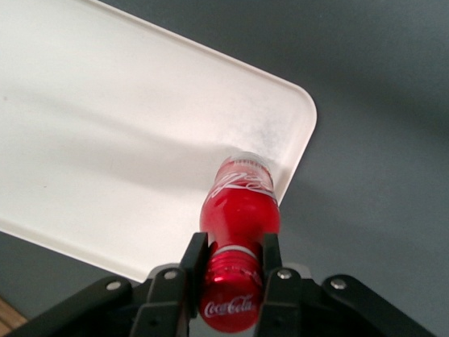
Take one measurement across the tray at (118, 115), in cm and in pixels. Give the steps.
Actual size ≈ 27.2 cm
Edge pixels: (61, 252), (157, 27)
Size in the image = √((157 - 61)² + (252 - 27)²) = 245 px
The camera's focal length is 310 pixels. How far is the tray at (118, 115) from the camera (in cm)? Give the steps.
Depth = focal length × actual size / size in the image = 310 × 27.2 / 245 = 34.4 cm
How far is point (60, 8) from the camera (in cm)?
30.6
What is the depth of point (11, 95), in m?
0.320
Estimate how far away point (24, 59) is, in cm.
31.4
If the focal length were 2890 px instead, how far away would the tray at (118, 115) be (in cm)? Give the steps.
Depth = focal length × actual size / size in the image = 2890 × 27.2 / 245 = 320.8 cm
